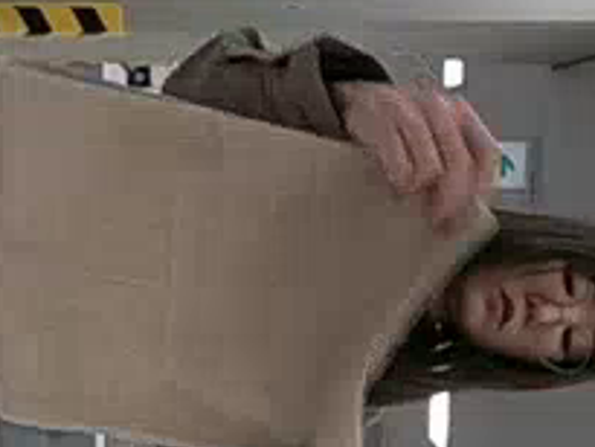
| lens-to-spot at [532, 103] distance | 3.3 m |
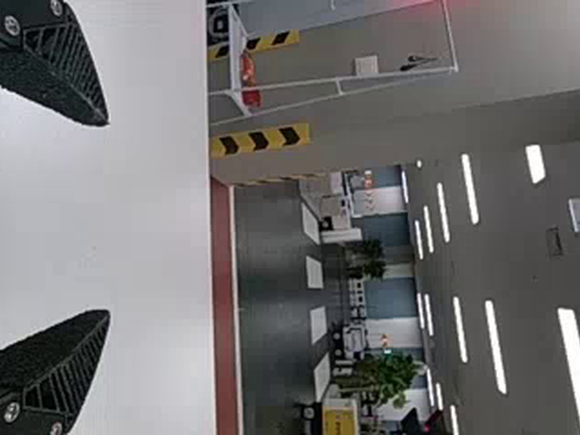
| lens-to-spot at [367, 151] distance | 2.6 m |
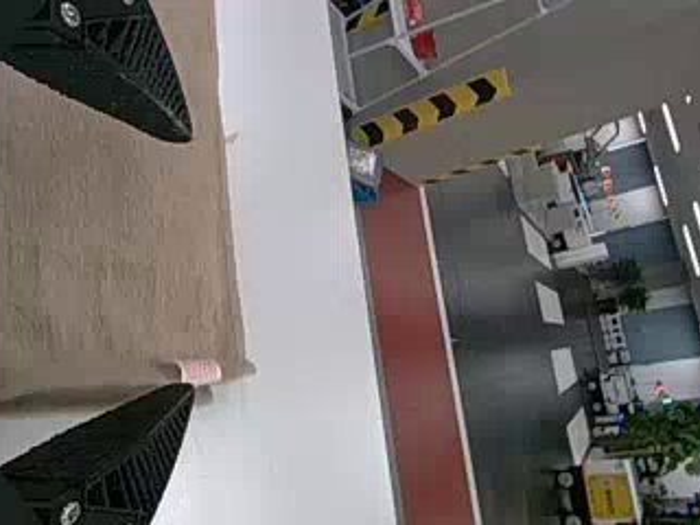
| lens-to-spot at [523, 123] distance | 2.3 m |
